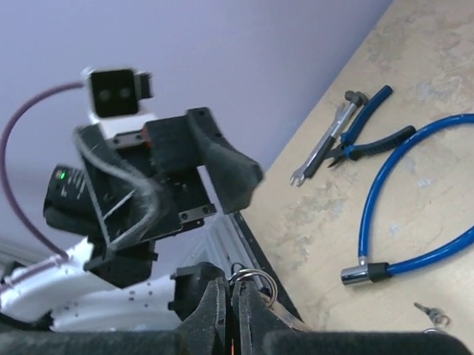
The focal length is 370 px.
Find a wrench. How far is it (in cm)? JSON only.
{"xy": [304, 173], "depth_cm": 65.5}
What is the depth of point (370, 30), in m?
0.709
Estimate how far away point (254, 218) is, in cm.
73.8
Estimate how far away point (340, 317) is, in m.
0.483
